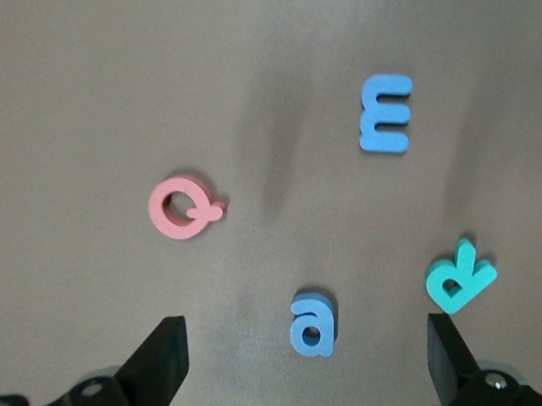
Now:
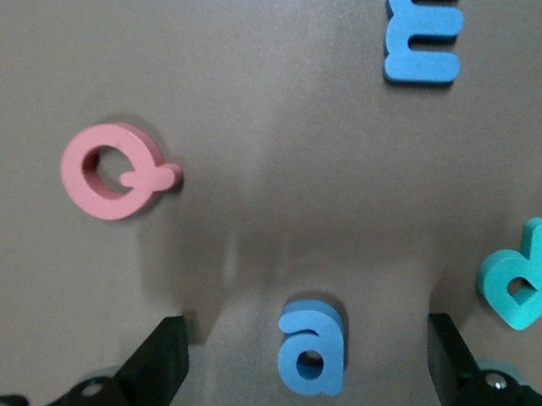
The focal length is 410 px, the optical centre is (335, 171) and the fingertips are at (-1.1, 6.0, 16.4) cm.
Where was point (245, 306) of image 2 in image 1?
[268, 295]
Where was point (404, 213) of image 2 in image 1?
[375, 235]
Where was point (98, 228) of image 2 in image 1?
[171, 245]
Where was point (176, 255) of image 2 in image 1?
[223, 262]
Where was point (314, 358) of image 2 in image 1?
[314, 331]
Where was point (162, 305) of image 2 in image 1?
[212, 295]
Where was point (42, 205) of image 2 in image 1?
[133, 228]
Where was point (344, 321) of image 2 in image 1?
[335, 307]
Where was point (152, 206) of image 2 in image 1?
[207, 229]
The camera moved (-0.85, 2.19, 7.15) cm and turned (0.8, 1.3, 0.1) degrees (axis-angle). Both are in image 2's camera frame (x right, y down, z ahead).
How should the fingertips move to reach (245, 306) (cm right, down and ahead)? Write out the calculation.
Same point in image 1: (268, 295)
Lens distortion: small
Without the rotation = (268, 295) rotated by (-0.8, -1.3, -0.1) degrees = (258, 302)
Shift in x = 258 - 245 = 13 px
Pixels from centre = 258 - 335 = -77 px
Depth = (focal length * move right - pixels from centre * move ahead) / shift = (410 * (-0.85) - (-77) * 7.15) / 13 = (-348.5 - (-550.55)) / 13 = 202.05 / 13 = 15.5 cm
Right of the camera = (x - centre x) * depth / focal length = (245 - 335) * 15.5 / 410 = -3.4 cm
Down from the camera = (y - centre y) * depth / focal length = (306 - 171) * 15.5 / 410 = 5.1 cm
From the fingertips = (right, down, depth) - fingertips = (-3.4, 5.1, 15.5) - (-1.1, 6.0, 16.4) = (-2.3, -0.9, -0.9) cm
If I closed now, would that point be between the fingertips? maybe
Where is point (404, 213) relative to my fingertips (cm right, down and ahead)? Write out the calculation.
Same point in image 1: (375, 235)
Lens distortion: small
Without the rotation = (375, 235) rotated by (-0.8, -1.3, -0.1) degrees = (366, 241)
Shift in x = 366 - 404 = -38 px
Pixels from centre = 366 - 335 = 31 px
Depth = (focal length * move right - pixels from centre * move ahead) / shift = (410 * (-0.85) - 31 * 7.15) / (-38) = (-348.5 - 221.65) / (-38) = -570.15 / (-38) = 15.0 cm
Right of the camera = (x - centre x) * depth / focal length = (404 - 335) * 15.0 / 410 = 2.5 cm
Down from the camera = (y - centre y) * depth / focal length = (213 - 171) * 15.0 / 410 = 1.5 cm
From the fingertips = (right, down, depth) - fingertips = (2.5, 1.5, 15.0) - (-1.1, 6.0, 16.4) = (3.6, -4.5, -1.4) cm
If I closed now, would that point be between the fingertips? no
